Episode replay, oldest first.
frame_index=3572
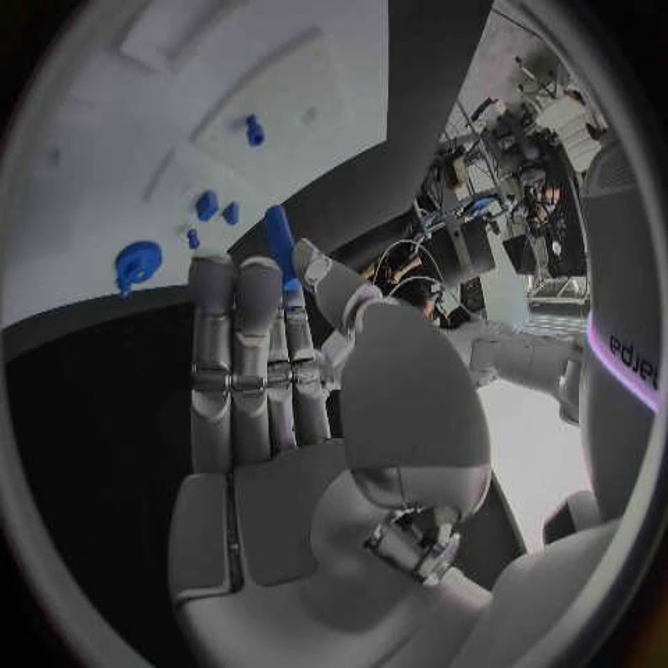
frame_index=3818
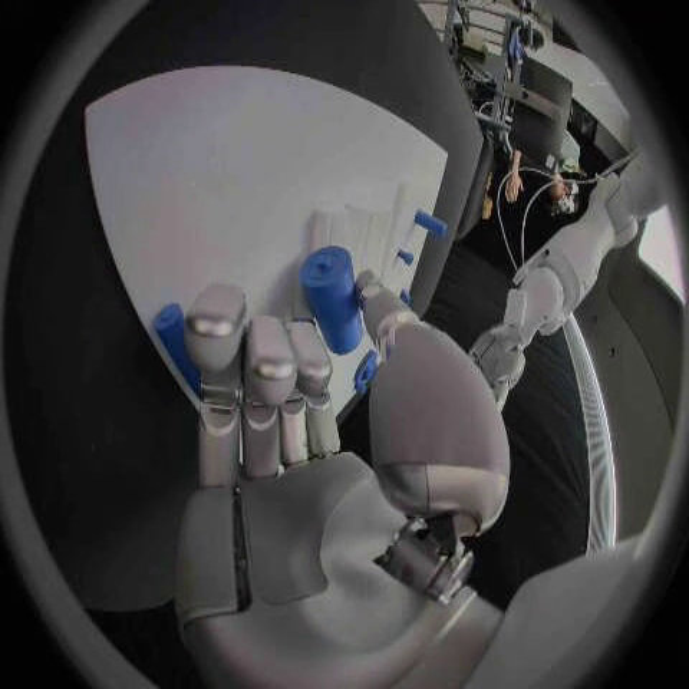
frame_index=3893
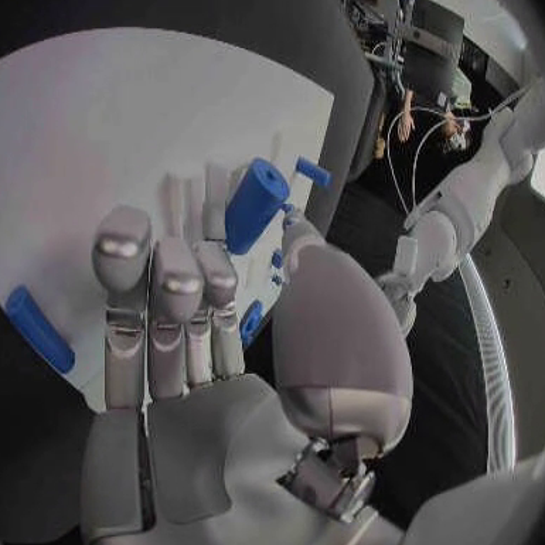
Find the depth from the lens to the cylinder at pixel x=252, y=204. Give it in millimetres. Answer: In this image, the depth of the cylinder at pixel x=252, y=204 is roughly 133 millimeters.
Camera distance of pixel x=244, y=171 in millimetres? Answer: The depth of pixel x=244, y=171 is 161 millimeters.
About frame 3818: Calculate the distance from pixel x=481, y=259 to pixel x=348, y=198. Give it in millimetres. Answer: In the real scene, pixel x=481, y=259 and pixel x=348, y=198 are separated by 2716 millimeters, point to point.
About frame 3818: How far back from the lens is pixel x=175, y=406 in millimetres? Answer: The depth at pixel x=175, y=406 is 96 millimeters.
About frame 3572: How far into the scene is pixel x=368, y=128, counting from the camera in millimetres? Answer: Pixel x=368, y=128 has a depth from the camera of 170 millimeters.
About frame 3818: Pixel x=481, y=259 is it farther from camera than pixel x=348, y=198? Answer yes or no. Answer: yes
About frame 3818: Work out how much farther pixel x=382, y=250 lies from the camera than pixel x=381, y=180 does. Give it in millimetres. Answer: Compared with pixel x=381, y=180, pixel x=382, y=250 is farther from the lens by 62 millimeters.
